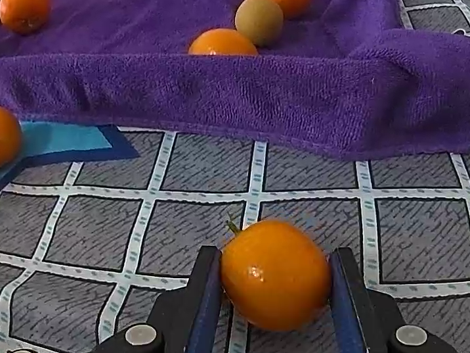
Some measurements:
**From the camera's point of view, does the purple towel at (163,17) need to move closer or farther to get to the orange at (276,275)?**
Closer

**Horizontally in the image, is the orange at (276,275) on the left or the right of the purple towel at (163,17)?**
Right

**In the photo, compared with the purple towel at (163,17), is the orange at (276,275) down or up?**
Down

**Is the orange at (276,275) thinner than 2 centimeters in width? (Y/N)**
N

